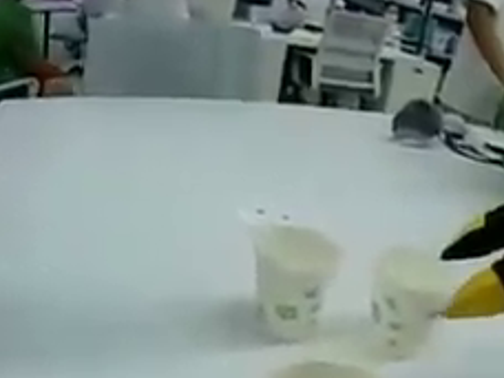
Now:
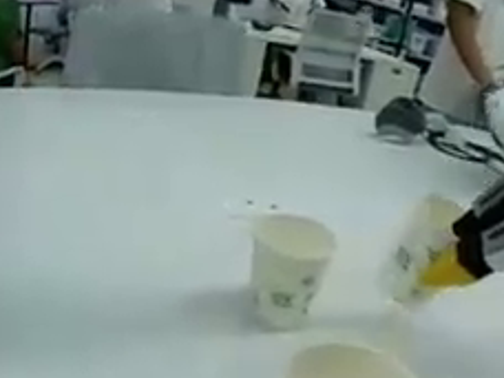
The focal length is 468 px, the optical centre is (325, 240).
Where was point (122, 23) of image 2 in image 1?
[138, 30]
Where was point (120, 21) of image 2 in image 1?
[136, 27]
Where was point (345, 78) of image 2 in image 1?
[366, 79]
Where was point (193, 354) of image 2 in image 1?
[198, 365]
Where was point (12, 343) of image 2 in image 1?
[22, 354]
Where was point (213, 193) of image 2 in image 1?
[225, 201]
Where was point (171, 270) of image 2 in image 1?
[180, 281]
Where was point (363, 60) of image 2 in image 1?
[383, 60]
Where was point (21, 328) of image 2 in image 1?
[31, 339]
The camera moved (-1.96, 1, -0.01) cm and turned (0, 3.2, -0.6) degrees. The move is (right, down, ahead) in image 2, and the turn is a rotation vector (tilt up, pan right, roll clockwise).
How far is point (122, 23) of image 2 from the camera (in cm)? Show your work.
Match in image 1: (138, 30)
Lens distortion: too large to triangulate
Depth by eye ≈ 94.8 cm
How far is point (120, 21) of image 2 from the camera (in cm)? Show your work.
Match in image 1: (136, 27)
Lens distortion: too large to triangulate
Depth by eye ≈ 94.3 cm
